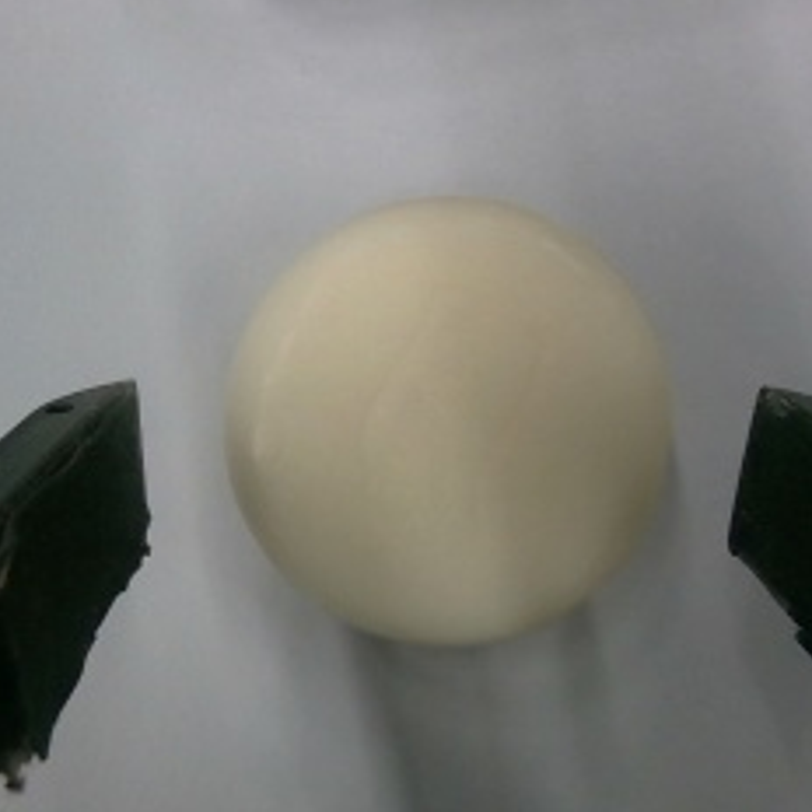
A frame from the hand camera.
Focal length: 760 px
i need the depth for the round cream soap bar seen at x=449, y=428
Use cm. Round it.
Estimated at 10 cm.
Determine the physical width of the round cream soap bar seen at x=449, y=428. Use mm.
63 mm wide.
